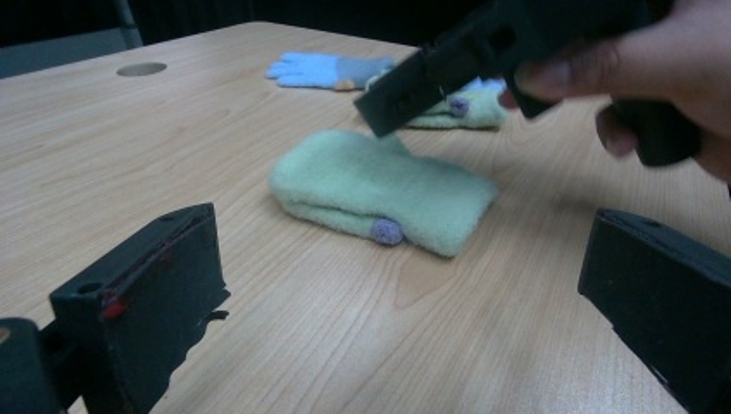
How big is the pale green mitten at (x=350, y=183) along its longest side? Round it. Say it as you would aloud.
Ten centimetres.
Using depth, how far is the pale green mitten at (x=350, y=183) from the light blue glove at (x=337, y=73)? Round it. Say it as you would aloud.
Twenty-one centimetres.
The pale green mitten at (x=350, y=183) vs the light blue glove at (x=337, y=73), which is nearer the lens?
The pale green mitten.
